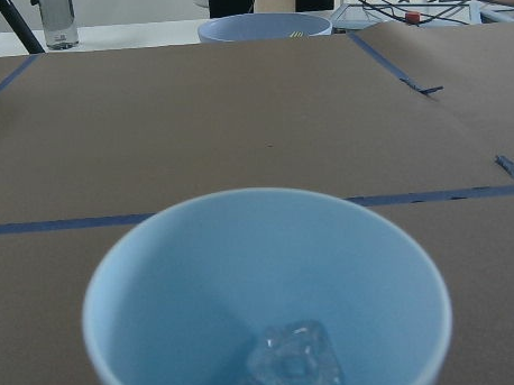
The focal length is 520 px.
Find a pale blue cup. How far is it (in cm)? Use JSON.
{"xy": [230, 264], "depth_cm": 15.6}
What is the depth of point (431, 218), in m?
0.285
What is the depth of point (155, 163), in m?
0.363
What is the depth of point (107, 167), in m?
0.362
